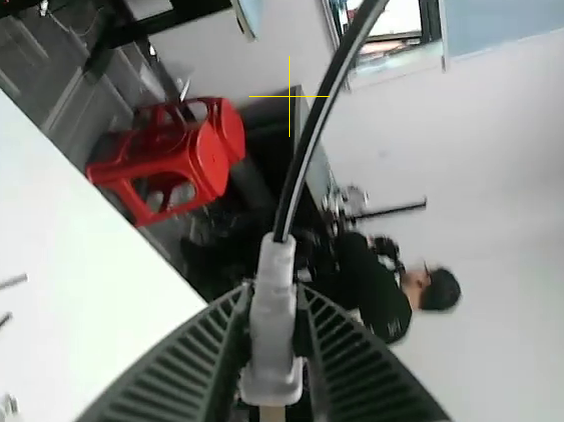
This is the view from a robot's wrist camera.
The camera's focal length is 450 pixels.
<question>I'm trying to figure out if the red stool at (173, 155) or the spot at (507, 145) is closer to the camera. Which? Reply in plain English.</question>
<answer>The red stool at (173, 155) is closer to the camera.</answer>
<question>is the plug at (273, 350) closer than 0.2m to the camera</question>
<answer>Yes</answer>
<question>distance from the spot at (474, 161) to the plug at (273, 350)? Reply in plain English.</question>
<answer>Looks like 3.05m.</answer>
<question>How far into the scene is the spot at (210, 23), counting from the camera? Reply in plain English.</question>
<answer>Looks like 2.23m.</answer>
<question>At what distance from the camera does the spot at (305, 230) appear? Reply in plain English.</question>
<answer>About 2.42m.</answer>
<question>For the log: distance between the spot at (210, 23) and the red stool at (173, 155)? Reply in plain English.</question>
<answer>That's roughly 0.88m.</answer>
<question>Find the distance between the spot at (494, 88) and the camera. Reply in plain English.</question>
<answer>Looks like 2.48m.</answer>
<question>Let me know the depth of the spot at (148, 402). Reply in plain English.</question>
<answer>Approximately 0.08m.</answer>
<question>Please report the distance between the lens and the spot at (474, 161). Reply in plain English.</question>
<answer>That's 2.88m.</answer>
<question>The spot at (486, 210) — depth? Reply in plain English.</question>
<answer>Looks like 3.19m.</answer>
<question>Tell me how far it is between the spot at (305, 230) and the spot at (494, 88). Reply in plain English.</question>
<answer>About 1.31m, straight-line.</answer>
